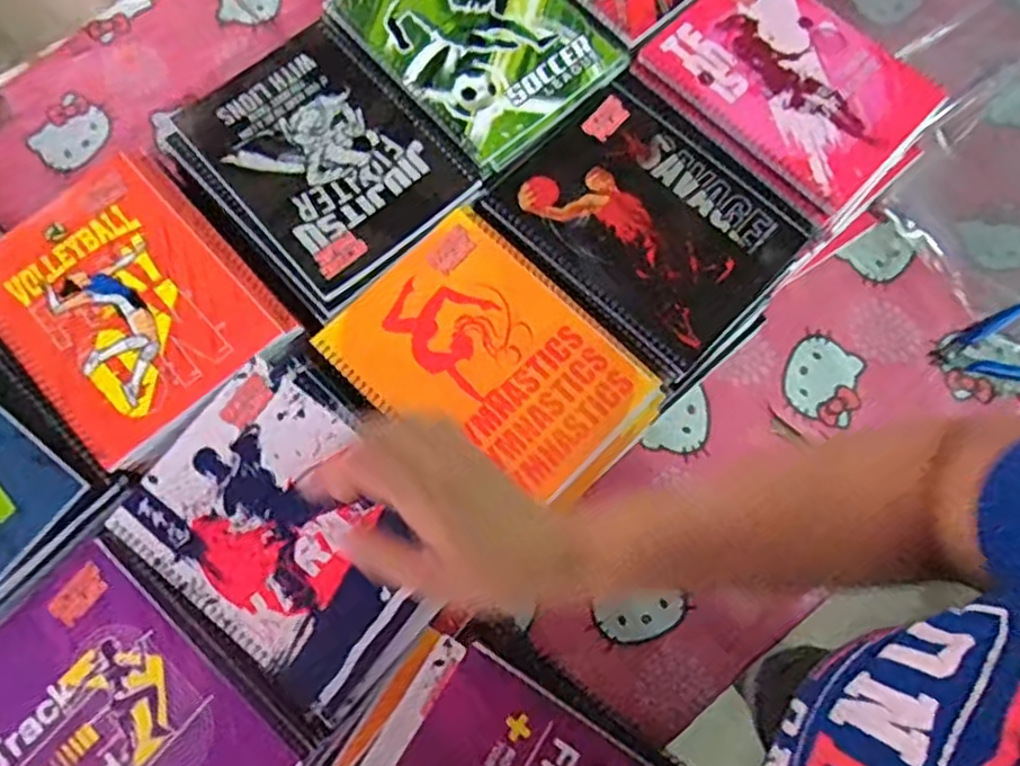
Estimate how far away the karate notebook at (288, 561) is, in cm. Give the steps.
Edge pixels: (187, 427), (413, 639)
Real size ≈ 20.5 cm
Apparent size = sqrt((413 - 187)^2 + (639 - 427)^2) = 310 px
Focal length ≈ 750 px
Depth = focal length * real size / apparent size = 750 * 20.5 / 310 = 49.6 cm
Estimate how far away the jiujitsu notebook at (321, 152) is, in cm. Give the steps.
Edge pixels: (239, 74), (402, 255)
Real size ≈ 18.4 cm
Apparent size = sqrt((402 - 239)^2 + (255 - 74)^2) = 244 px
Depth = focal length * real size / apparent size = 750 * 18.4 / 244 = 56.6 cm
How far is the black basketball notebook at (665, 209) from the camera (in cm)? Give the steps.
Edge pixels: (551, 132), (754, 319)
Real size ≈ 20.6 cm
Apparent size = sqrt((754 - 551)^2 + (319 - 132)^2) = 276 px
Depth = focal length * real size / apparent size = 750 * 20.6 / 276 = 56.0 cm
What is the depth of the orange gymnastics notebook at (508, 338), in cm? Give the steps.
Edge pixels: (385, 270), (605, 472)
Real size ≈ 21.3 cm
Apparent size = sqrt((605 - 385)^2 + (472 - 270)^2) = 299 px
Depth = focal length * real size / apparent size = 750 * 21.3 / 299 = 53.4 cm
